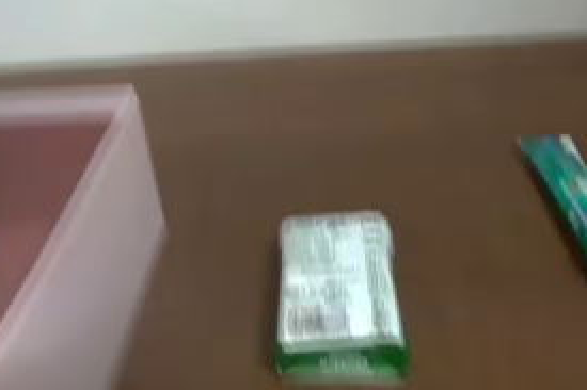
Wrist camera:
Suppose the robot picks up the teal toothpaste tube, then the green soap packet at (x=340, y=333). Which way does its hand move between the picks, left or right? left
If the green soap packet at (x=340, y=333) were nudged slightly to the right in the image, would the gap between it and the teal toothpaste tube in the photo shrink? yes
